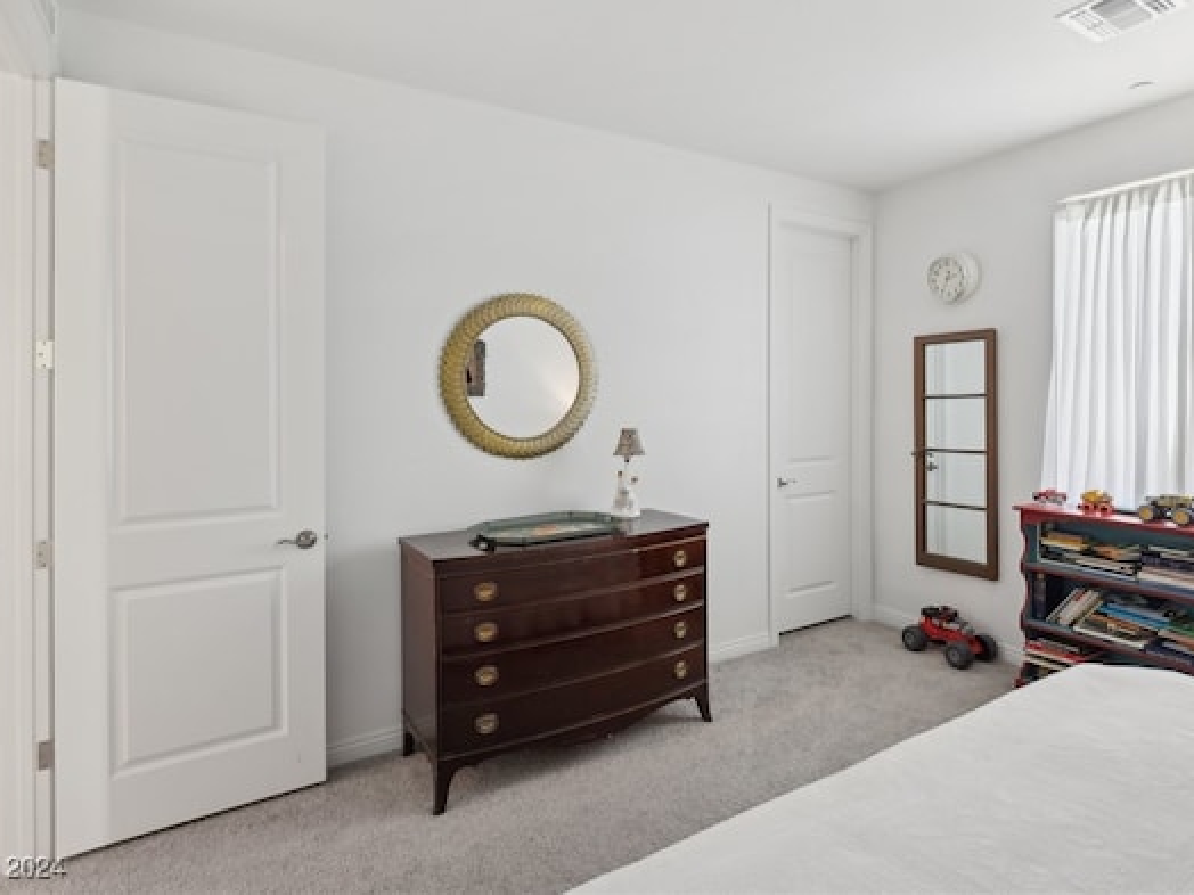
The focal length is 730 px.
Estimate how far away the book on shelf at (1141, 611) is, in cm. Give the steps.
Edge pixels: (1104, 601), (1171, 619)
Real span ≈ 29.4 cm
Span in the image = √((1171 − 1104)² + (619 − 601)²) = 69 px
Depth = focal length × real span ÷ span in the image = 730 × 29.4 ÷ 69 = 311.0 cm
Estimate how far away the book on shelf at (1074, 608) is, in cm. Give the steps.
Edge pixels: (1093, 589), (1060, 626)
Real span ≈ 22.3 cm
Span in the image = √((1093 − 1060)² + (626 − 589)²) = 50 px
Depth = focal length × real span ÷ span in the image = 730 × 22.3 ÷ 50 = 325.6 cm
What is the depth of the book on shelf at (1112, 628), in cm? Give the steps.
Edge pixels: (1074, 621), (1155, 641)
Real span ≈ 35.6 cm
Span in the image = √((1155 − 1074)² + (641 − 621)²) = 83 px
Depth = focal length × real span ÷ span in the image = 730 × 35.6 ÷ 83 = 313.1 cm
